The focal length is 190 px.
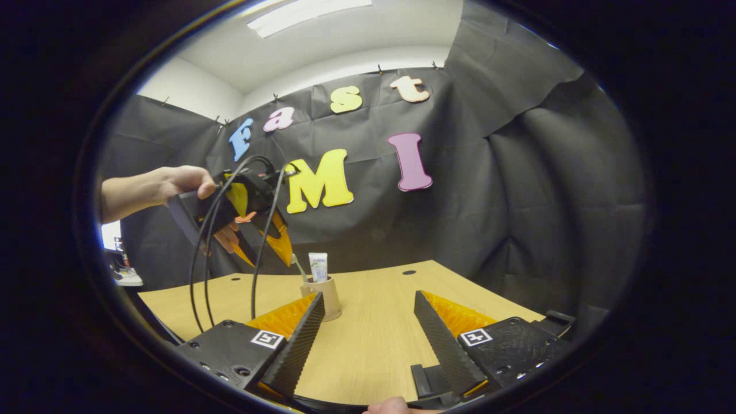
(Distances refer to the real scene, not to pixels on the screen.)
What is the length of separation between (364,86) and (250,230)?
123.6cm

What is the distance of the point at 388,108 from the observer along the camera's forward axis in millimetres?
869

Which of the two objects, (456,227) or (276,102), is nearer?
(456,227)

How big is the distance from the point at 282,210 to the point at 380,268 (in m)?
0.588

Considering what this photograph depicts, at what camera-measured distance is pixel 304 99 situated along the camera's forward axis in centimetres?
102.6

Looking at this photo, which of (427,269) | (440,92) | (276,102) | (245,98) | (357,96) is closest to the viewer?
(427,269)

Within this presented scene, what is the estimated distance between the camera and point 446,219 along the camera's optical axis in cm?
72.9

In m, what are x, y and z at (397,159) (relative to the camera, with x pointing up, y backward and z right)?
(0.266, -0.786, 0.124)

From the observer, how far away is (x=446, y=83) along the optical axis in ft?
2.461

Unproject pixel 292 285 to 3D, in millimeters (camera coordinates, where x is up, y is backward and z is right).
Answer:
(-326, -626, -301)

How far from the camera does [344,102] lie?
95.2 centimetres

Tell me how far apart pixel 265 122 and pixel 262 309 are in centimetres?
137.5

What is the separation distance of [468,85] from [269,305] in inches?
53.24

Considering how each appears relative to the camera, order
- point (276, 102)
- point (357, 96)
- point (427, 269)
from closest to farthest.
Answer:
point (427, 269)
point (357, 96)
point (276, 102)

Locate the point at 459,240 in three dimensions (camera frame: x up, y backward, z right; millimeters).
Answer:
(-135, -698, 376)

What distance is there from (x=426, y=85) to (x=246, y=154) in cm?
131.8

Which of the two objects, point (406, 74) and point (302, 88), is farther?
point (302, 88)

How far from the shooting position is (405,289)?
48.0cm

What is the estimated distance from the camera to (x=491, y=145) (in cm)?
63.0

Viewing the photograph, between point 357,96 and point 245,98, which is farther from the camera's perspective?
point 245,98

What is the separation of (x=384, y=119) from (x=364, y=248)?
0.745m

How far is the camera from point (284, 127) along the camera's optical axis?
101.3cm

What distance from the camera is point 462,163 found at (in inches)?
28.05
